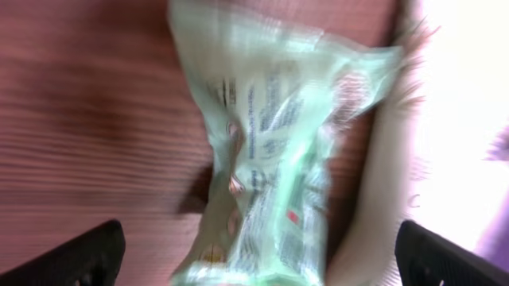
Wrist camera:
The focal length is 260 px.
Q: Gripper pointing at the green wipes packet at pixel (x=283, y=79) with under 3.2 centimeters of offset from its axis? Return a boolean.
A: False
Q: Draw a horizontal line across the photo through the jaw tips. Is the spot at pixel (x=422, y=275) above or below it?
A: Below.
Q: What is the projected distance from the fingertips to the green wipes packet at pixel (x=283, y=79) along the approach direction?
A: Approx. 13 millimeters.
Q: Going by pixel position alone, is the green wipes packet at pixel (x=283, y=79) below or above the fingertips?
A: Above.
